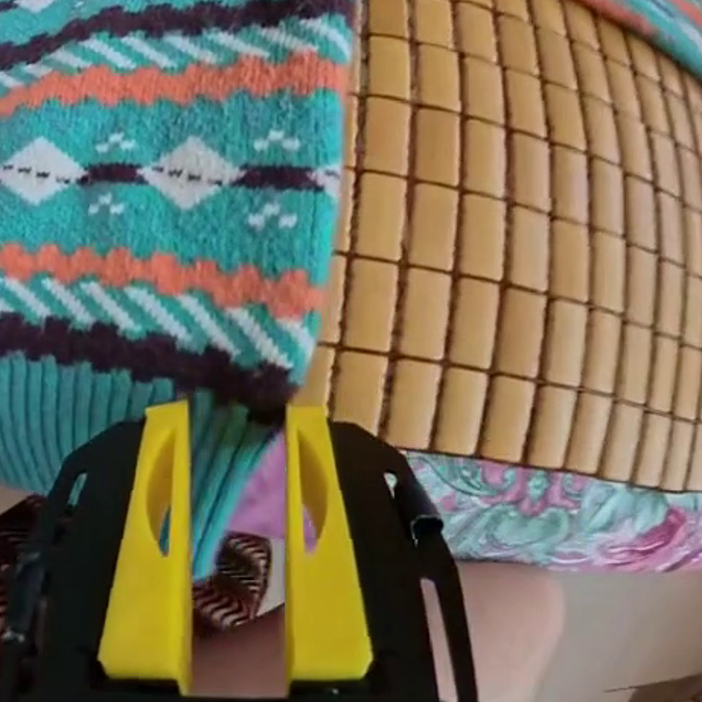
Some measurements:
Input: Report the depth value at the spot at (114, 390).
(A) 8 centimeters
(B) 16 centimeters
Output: B
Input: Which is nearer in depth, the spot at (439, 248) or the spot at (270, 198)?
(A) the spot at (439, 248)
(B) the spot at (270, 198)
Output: B
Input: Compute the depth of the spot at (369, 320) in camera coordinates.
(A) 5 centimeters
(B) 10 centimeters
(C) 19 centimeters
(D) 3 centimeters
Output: C
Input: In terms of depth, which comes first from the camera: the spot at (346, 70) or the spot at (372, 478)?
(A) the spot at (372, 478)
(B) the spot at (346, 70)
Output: A
